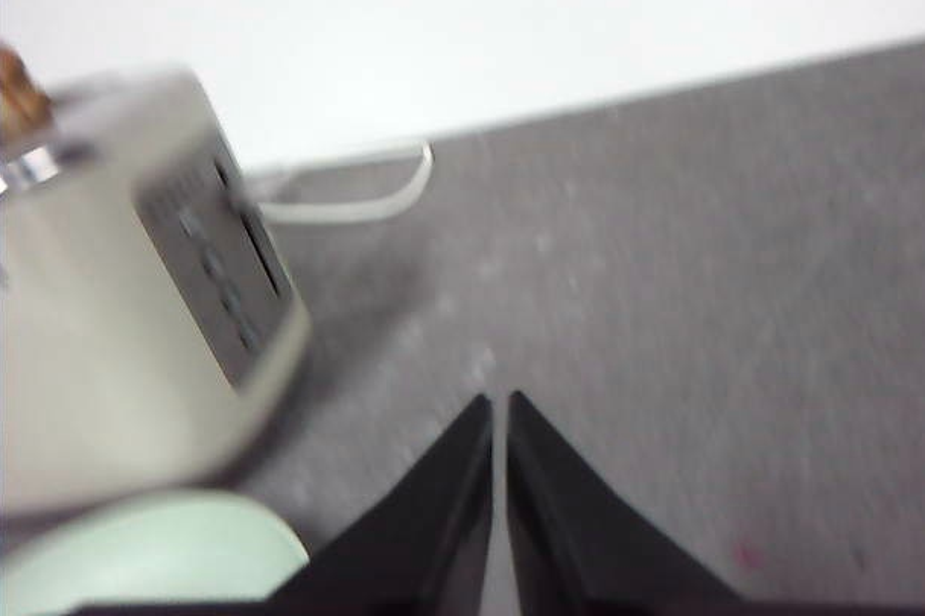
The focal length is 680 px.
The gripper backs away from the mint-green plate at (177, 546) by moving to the right.
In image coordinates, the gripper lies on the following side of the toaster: right.
